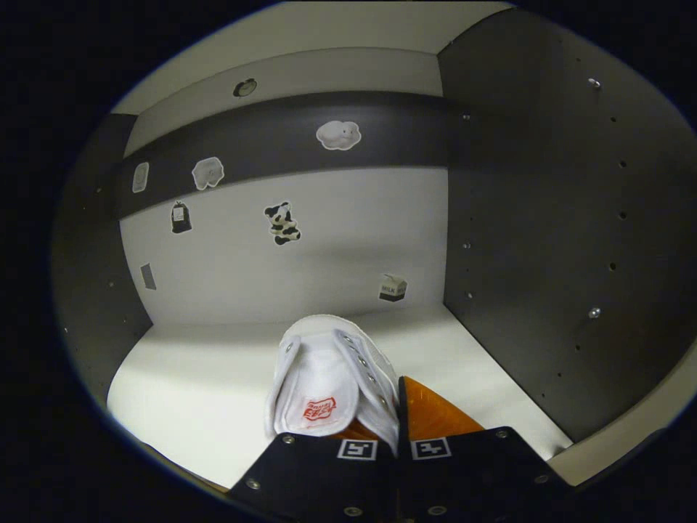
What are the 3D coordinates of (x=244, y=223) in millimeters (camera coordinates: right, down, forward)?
(-130, -53, 264)

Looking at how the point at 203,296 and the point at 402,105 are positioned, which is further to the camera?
the point at 203,296

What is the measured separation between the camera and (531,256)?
13.8 centimetres

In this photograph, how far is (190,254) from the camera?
0.884 feet

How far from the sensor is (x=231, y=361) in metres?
0.235

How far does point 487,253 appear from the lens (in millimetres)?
199

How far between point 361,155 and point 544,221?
0.209 metres

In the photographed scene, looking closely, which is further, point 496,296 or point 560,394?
point 496,296

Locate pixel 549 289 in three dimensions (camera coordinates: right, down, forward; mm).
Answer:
(142, 22, 119)

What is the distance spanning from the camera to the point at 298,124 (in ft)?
0.747

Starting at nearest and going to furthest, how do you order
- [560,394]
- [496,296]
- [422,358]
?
[560,394]
[496,296]
[422,358]

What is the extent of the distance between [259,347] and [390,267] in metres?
0.209

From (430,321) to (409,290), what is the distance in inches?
2.26

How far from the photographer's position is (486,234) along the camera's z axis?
7.75 inches

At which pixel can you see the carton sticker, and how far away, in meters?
[392, 288], 0.312 meters

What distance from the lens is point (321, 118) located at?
22.7 cm

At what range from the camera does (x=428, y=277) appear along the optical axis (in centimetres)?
31.0

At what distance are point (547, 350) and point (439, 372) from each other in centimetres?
11.0
